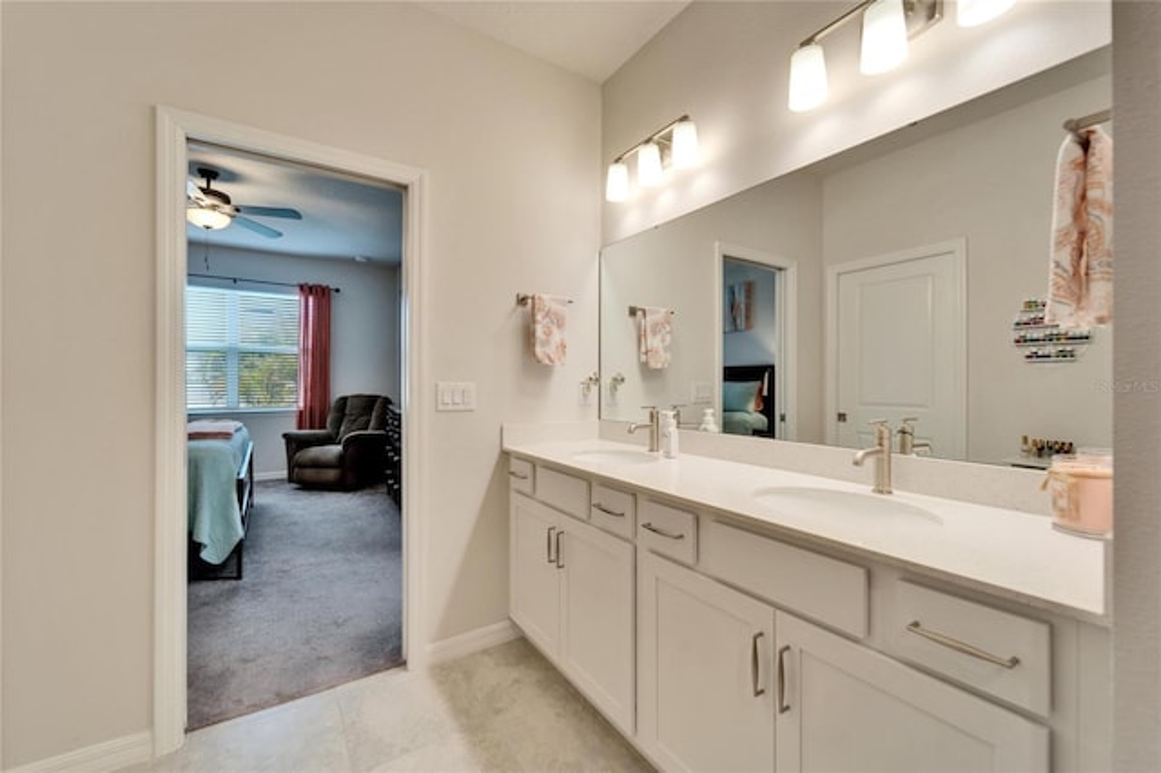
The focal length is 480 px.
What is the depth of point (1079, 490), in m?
0.86
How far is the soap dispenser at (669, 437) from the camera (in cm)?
194.3
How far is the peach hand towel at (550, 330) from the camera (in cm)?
221.7
